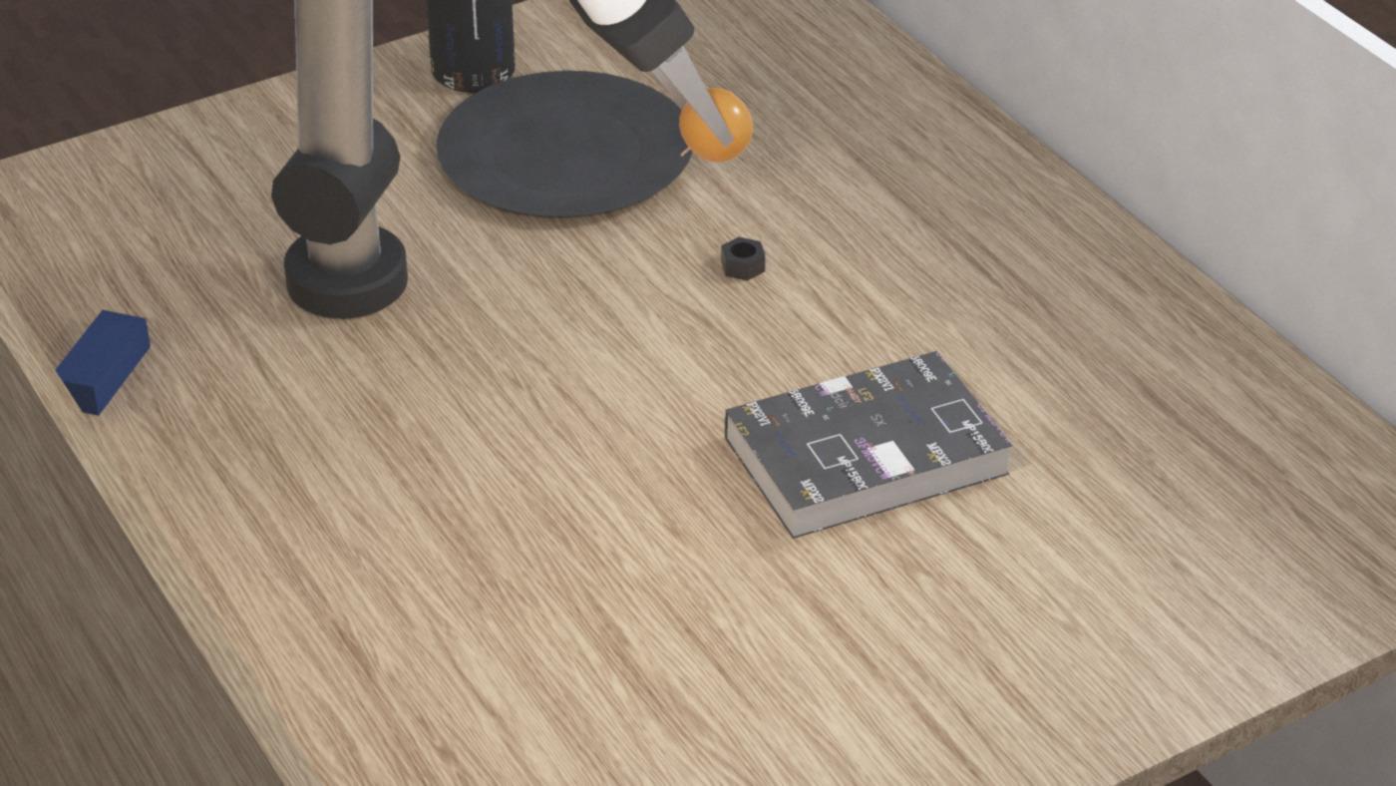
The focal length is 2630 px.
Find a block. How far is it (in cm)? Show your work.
Location: (104, 359)
Edge pixels: (79, 339), (127, 375)
Span in the image = √((127 − 79)² + (375 − 339)²) = 60 px
True span ≈ 5.5 cm
Depth = focal length × true span ÷ span in the image = 2630 × 5.5 ÷ 60 = 241.1 cm
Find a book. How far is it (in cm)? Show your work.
Location: (866, 443)
Edge pixels: (750, 476), (981, 408)
Span in the image = √((981 − 750)² + (476 − 408)²) = 241 px
True span ≈ 21.4 cm
Depth = focal length × true span ÷ span in the image = 2630 × 21.4 ÷ 241 = 233.5 cm
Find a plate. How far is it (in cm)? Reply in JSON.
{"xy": [563, 143], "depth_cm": 266.1}
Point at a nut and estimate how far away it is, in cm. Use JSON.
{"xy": [743, 258], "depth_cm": 248.4}
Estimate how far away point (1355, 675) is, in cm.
210.4
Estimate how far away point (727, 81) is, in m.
2.757
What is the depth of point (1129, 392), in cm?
236.5
